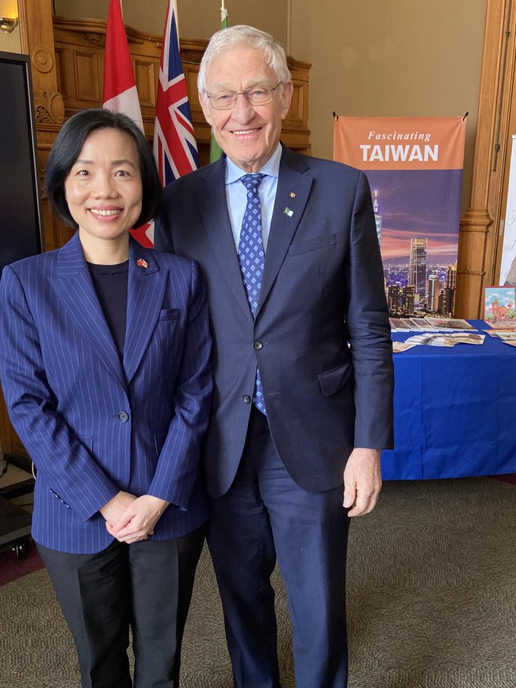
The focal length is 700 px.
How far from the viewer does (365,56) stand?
15.1 feet

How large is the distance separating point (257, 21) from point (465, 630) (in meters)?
3.98

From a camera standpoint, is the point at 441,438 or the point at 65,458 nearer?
the point at 65,458

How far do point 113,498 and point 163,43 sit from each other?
3.09 m

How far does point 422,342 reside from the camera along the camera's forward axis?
10.2ft

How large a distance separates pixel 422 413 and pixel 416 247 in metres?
1.34

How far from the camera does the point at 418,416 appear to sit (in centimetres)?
292

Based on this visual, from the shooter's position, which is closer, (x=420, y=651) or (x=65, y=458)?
(x=65, y=458)

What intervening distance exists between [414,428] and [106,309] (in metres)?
1.89

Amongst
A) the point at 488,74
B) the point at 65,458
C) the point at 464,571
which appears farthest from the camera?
the point at 488,74

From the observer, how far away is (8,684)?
197 cm

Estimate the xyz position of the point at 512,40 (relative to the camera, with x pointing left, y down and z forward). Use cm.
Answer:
(-143, -170, 398)

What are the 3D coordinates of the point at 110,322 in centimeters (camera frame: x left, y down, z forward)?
(28, -4, 134)

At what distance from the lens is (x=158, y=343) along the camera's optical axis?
52.8 inches

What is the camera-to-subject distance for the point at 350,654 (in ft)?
6.99

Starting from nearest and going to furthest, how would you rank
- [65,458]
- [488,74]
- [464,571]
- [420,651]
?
[65,458], [420,651], [464,571], [488,74]

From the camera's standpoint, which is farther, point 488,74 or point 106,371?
point 488,74

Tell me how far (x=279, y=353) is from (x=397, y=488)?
2.22 m

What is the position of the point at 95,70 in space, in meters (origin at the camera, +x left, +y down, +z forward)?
(0.82, -1.38, 3.57)

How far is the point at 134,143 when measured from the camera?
1.35 m

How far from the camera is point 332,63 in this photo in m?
4.76

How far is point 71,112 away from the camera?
3.47 metres

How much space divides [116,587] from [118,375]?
1.45ft
